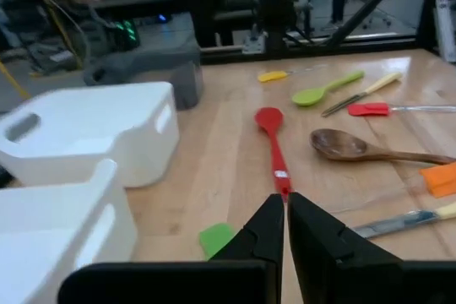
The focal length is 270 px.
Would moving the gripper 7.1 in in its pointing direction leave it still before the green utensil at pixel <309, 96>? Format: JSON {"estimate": true}
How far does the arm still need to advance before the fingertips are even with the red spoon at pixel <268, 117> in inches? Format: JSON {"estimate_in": 12.3}
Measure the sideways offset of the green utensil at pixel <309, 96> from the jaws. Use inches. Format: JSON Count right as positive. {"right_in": 3.1}
